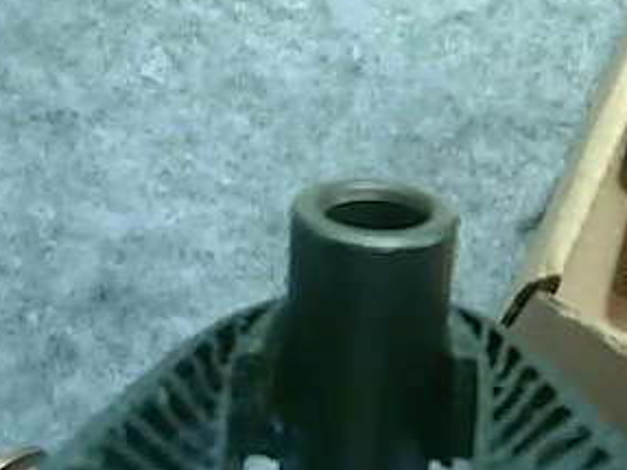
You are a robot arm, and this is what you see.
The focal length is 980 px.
How far from the camera would you say point x=361, y=392 is? -> 11.1 centimetres
Depth estimate for point x=339, y=106, please. -> 21.2 centimetres
Report the depth value at point x=18, y=235. -> 20.1 centimetres
What's the z-distance of point x=501, y=217 from the camera? -> 20.4 centimetres
What is the direct line distance between point x=361, y=392 and point x=171, y=377? -> 2.1 centimetres
How far off is point x=335, y=298 from whoever took this picture? -> 10.8 centimetres
farther from camera: point x=241, y=189 than point x=171, y=377? Yes or no? -> yes
What's the as-the-crow-flies distance from point x=501, y=217 to point x=335, y=298? -> 10.3 centimetres
